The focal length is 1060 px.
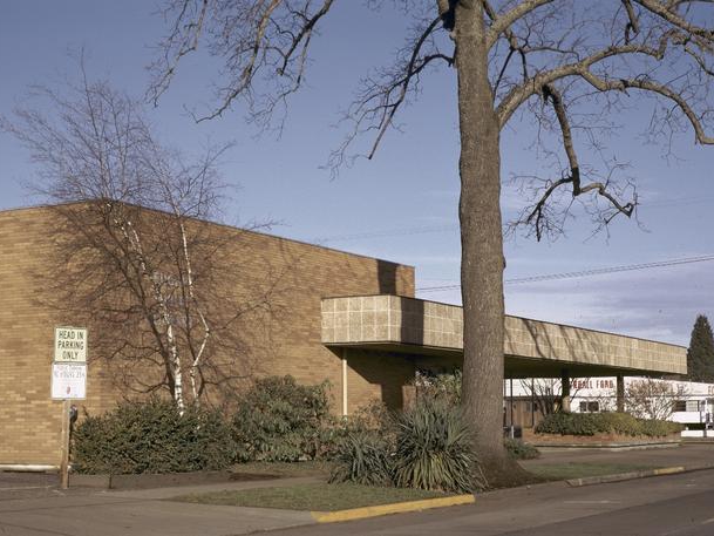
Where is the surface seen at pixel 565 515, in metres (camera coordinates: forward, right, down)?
(17.03, 3.36, 3.98)

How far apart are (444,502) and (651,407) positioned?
170ft

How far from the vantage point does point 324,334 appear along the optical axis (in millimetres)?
32153

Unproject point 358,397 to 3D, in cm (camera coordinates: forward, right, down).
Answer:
(3347, 4, 408)

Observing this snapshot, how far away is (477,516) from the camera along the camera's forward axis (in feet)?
55.9

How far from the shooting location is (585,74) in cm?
2415

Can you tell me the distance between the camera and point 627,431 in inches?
1888

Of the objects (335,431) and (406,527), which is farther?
(335,431)

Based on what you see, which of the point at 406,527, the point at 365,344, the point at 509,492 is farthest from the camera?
the point at 365,344

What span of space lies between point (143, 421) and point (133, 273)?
3.81m

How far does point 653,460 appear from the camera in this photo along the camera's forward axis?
3401 cm

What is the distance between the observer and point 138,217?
23.6 meters

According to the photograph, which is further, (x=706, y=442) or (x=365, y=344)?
(x=706, y=442)

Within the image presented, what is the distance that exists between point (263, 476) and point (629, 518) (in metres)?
9.73

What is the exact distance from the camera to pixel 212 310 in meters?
25.8

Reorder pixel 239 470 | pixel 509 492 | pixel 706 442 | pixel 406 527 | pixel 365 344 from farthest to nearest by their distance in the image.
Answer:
pixel 706 442 → pixel 365 344 → pixel 239 470 → pixel 509 492 → pixel 406 527

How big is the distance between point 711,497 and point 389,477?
617 cm

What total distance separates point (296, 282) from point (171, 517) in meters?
15.8

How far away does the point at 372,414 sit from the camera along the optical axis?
103ft

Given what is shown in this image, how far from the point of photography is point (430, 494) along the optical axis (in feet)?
62.4

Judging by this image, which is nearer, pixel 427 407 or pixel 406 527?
pixel 406 527

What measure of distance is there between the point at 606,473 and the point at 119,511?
13.9m

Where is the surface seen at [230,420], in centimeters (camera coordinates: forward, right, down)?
(2694, -323, 389)
